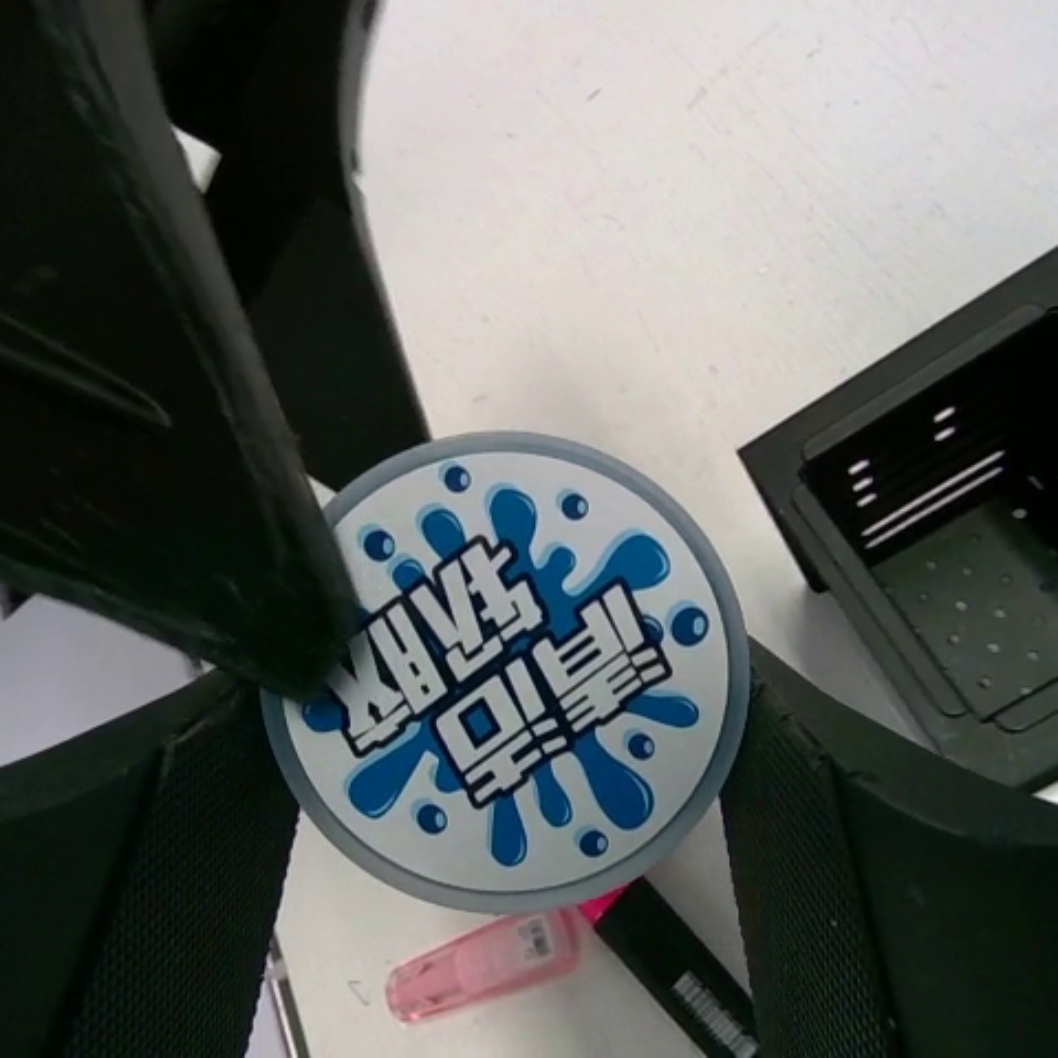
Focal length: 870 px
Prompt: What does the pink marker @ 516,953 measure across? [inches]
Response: Approx. 0.9in.

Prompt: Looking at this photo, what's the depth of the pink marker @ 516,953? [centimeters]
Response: Approx. 32.9cm.

